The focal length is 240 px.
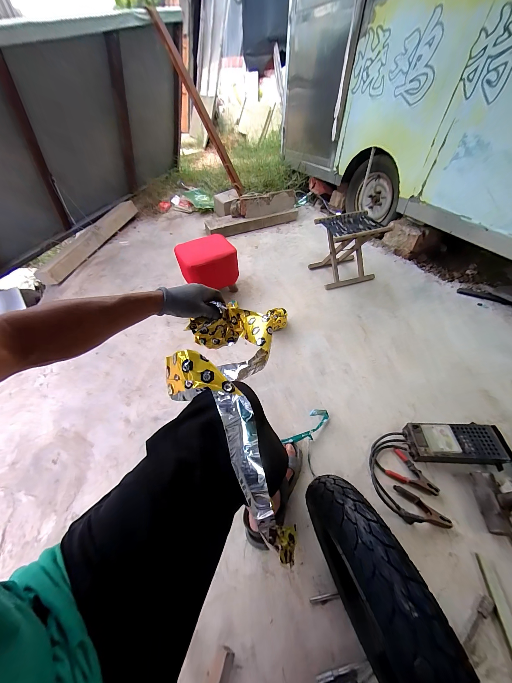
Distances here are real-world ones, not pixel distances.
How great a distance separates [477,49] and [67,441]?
7.290 feet

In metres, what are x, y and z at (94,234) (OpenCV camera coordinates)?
(-1.245, -0.823, 1.871)

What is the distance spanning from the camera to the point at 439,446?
0.717m

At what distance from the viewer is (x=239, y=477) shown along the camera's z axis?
364 mm

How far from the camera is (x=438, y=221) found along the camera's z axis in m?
1.315

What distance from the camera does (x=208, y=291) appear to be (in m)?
0.536

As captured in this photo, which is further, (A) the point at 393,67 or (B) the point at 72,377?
(A) the point at 393,67

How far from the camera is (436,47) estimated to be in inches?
43.14

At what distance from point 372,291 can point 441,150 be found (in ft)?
2.336

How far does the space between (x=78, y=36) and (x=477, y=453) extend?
2570 mm

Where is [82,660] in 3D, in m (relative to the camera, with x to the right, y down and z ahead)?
(-0.172, 0.316, 0.241)

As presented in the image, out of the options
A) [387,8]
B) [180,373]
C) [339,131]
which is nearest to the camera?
[180,373]

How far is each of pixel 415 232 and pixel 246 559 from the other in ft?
5.760

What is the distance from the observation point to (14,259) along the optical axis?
1.766 meters

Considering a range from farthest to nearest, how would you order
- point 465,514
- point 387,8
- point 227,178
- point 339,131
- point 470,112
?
point 227,178
point 339,131
point 387,8
point 470,112
point 465,514

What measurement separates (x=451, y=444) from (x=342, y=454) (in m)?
0.315

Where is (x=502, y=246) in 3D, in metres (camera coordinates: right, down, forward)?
(1.100, -0.422, 1.083)

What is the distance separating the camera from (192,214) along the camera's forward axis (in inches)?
86.22

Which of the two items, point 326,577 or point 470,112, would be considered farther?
point 470,112

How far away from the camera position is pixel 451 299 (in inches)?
49.74

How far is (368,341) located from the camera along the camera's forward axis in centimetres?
108.9

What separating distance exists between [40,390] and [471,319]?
2.046m
